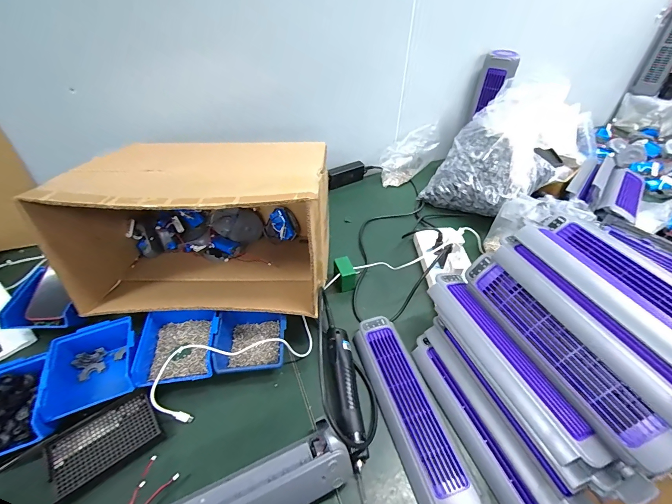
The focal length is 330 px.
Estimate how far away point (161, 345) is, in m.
0.528
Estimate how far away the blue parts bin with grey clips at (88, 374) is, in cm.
52.7
